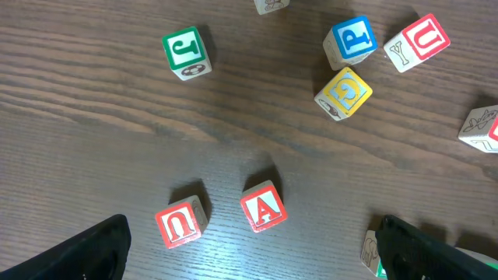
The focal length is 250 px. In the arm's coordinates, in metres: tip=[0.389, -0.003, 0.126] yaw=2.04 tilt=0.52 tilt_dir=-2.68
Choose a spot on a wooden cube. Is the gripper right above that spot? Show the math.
Wooden cube: at (182, 220)
Where the gripper would land: (249, 191)
Gap right in the picture ≈ -0.053 m
Gap up in the picture ≈ -0.023 m
Picture right, in the arm's axes = (cos(yaw), sin(yaw)) = (cos(2.04), sin(2.04)) = (-0.452, 0.892)
Picture up, in the arm's axes = (-sin(yaw), cos(yaw)) = (-0.892, -0.452)
Move = gap right * picture right + gap up * picture up = -0.053 * (-0.452, 0.892) + (-0.023) * (-0.892, -0.452) = (0.044, -0.037) m
Goal = tip + move = (0.389, -0.003) + (0.044, -0.037) = (0.433, -0.040) m
Length of the move = sqrt(0.044^2 + (-0.037)^2) = 0.057 m
Lined up (within 0.02 m)? 0.057 >= 0.02, so no
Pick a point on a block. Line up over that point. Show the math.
Block: at (422, 39)
Where the gripper would land: (249, 191)
Gap right in the picture ≈ 0.138 m
Gap up in the picture ≈ 0.122 m
Picture right, in the arm's axes = (cos(yaw), sin(yaw)) = (cos(2.04), sin(2.04)) = (-0.452, 0.892)
Picture up, in the arm's axes = (-sin(yaw), cos(yaw)) = (-0.892, -0.452)
Move = gap right * picture right + gap up * picture up = 0.138 * (-0.452, 0.892) + 0.122 * (-0.892, -0.452) = (-0.171, 0.068) m
Goal = tip + move = (0.389, -0.003) + (-0.171, 0.068) = (0.218, 0.065) m
Length of the move = sqrt((-0.171)^2 + 0.068^2) = 0.184 m
Lined up already (within 0.02 m)? 0.184 >= 0.02, so no
